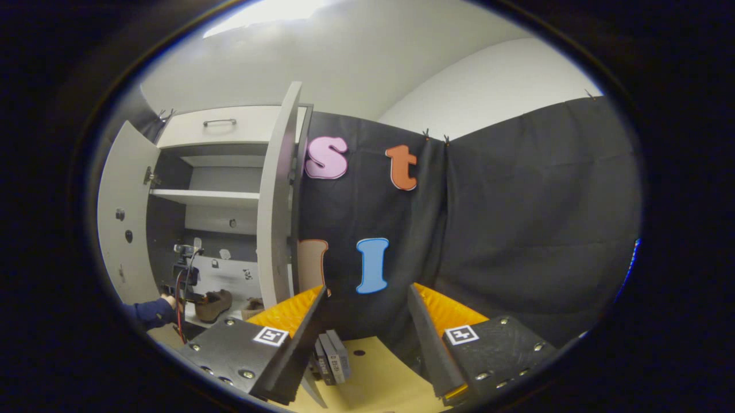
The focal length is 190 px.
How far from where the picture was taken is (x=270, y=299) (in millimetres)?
149

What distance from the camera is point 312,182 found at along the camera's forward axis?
72.6 cm

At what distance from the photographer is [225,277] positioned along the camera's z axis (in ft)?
1.74

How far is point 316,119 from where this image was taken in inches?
31.17

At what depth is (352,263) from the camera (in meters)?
0.77

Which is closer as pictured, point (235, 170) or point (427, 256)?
point (235, 170)

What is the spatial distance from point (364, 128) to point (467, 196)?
26.44 inches

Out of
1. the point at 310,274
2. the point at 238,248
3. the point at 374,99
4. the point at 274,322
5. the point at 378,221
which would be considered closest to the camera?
the point at 274,322

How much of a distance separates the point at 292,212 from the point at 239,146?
265 mm

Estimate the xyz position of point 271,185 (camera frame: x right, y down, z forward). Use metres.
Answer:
(-0.097, -0.028, 0.165)

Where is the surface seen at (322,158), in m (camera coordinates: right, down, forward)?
(-0.194, -0.253, 0.745)

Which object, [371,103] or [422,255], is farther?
[371,103]

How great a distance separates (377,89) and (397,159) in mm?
1688

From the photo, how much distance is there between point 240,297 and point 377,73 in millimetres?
2443

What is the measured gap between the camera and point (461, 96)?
3.624 feet

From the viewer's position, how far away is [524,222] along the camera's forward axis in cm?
56.8

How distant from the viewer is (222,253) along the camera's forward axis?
0.54 m

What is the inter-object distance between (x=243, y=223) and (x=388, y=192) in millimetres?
649

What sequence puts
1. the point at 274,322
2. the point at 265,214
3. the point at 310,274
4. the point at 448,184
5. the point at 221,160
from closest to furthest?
the point at 274,322 → the point at 265,214 → the point at 221,160 → the point at 310,274 → the point at 448,184

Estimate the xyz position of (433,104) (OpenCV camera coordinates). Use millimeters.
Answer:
(633, -1161, 1424)

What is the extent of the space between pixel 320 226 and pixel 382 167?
423 mm

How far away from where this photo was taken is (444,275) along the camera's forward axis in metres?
0.86

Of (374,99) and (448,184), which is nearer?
(448,184)
